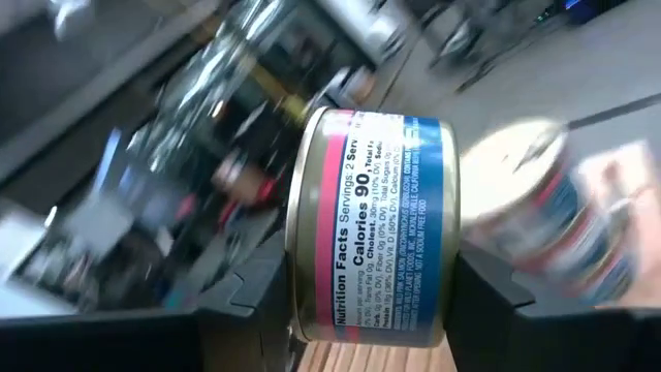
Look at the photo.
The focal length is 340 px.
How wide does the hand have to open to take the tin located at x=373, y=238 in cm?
4.6 centimeters.

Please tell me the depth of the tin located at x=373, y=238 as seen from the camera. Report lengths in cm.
8.7 centimeters.

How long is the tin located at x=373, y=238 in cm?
7.0 centimeters.

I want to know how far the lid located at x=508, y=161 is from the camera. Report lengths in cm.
22.1 centimeters.

